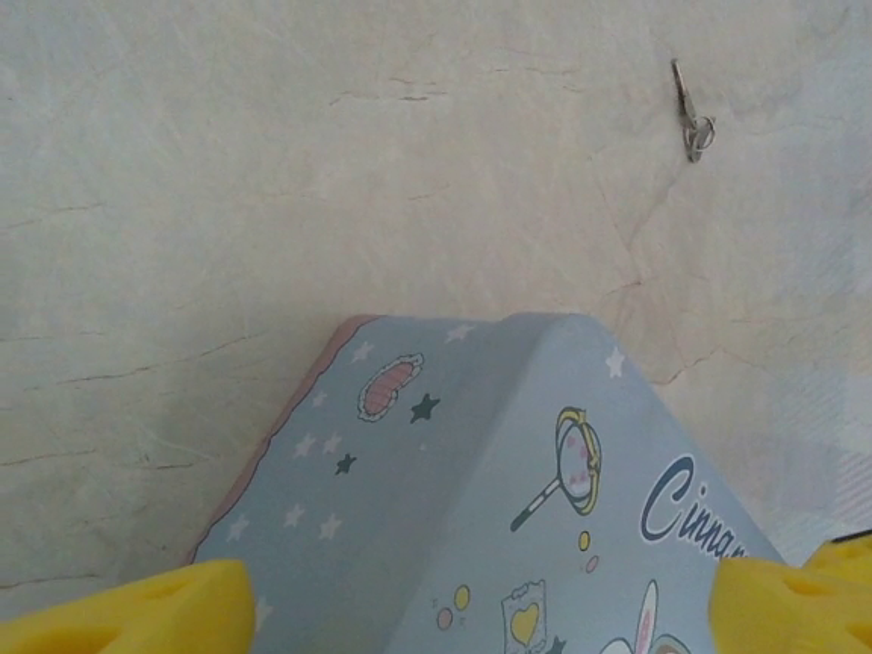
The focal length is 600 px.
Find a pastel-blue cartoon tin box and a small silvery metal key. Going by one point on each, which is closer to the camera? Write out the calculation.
Pastel-blue cartoon tin box: pixel (479, 529), depth ≈ 9.5 cm
Small silvery metal key: pixel (698, 127), depth ≈ 27.2 cm
Comparison: 9.5 < 27.2
Closer: pastel-blue cartoon tin box
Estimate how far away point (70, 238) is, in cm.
11.7
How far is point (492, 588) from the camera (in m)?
0.10
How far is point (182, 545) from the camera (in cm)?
13.7
